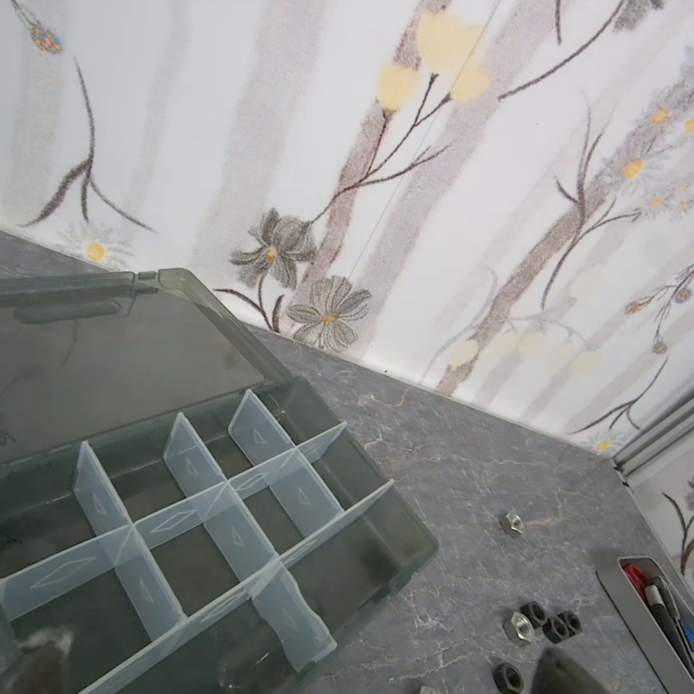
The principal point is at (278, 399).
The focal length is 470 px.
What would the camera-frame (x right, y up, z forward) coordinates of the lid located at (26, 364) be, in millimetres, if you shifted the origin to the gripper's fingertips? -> (-219, 77, 288)
